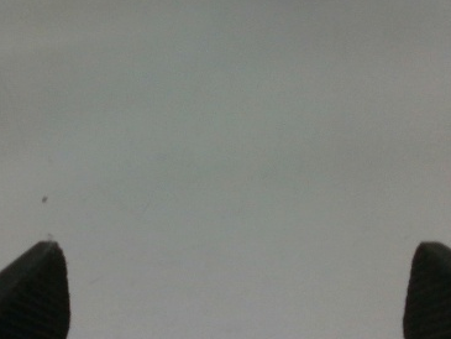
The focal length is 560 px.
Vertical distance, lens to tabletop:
35.8 centimetres.
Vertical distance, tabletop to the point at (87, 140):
0.0 centimetres.
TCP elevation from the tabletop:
23.7 centimetres.
